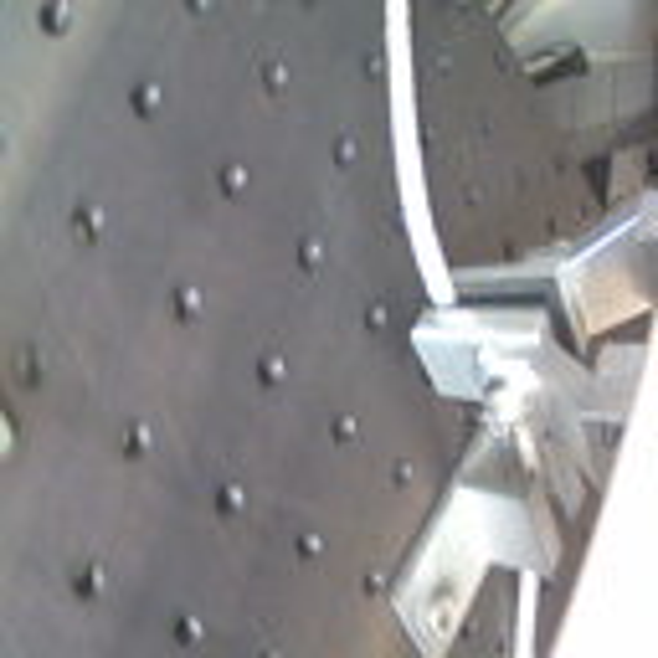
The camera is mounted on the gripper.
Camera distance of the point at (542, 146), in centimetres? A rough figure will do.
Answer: 21 cm
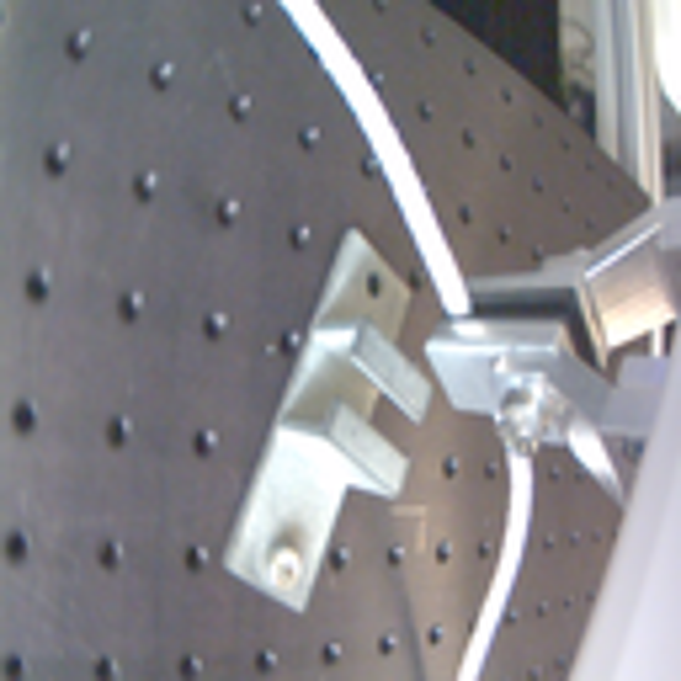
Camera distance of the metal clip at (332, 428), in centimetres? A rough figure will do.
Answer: 14 cm
